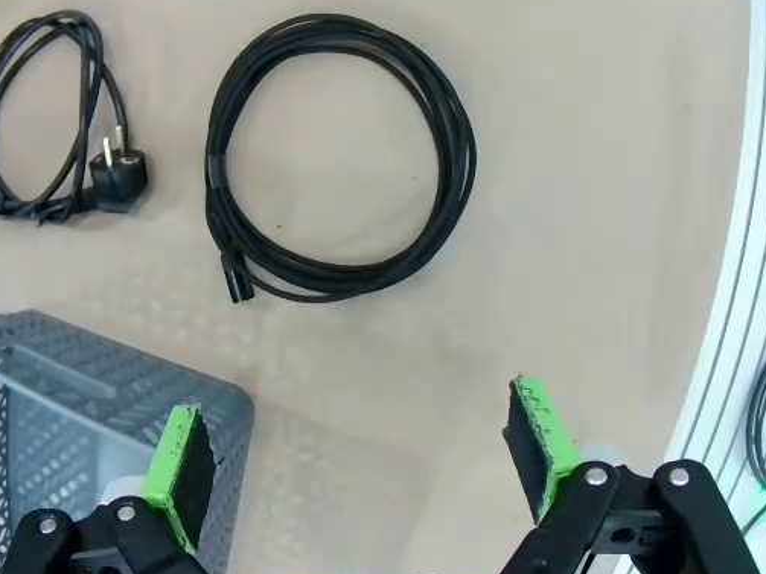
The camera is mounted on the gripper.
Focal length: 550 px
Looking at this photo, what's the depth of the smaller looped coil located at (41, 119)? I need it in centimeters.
34.7 cm.
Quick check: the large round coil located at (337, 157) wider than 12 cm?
Yes.
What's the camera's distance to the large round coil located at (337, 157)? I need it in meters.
0.331 m.
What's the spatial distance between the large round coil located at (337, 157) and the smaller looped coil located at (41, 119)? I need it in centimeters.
22.5 cm.
